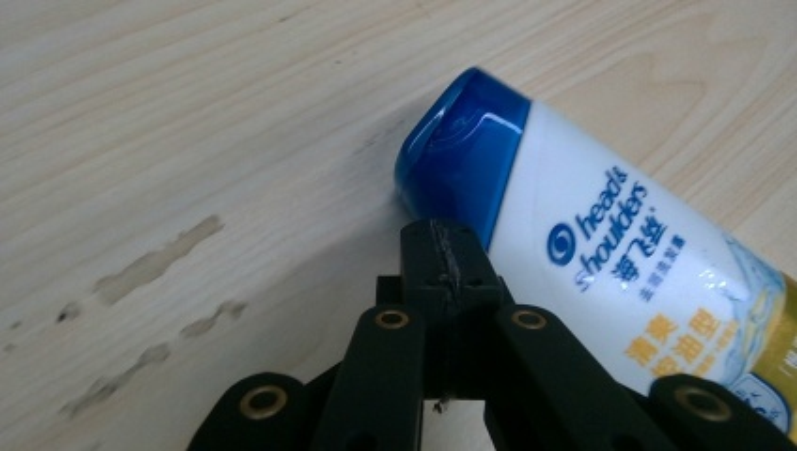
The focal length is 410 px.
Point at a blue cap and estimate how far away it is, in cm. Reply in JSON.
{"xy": [461, 164], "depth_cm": 10.9}
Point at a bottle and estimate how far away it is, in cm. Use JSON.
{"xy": [604, 273], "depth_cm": 11.3}
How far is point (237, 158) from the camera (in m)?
0.133
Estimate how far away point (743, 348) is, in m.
0.109
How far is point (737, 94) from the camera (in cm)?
16.3
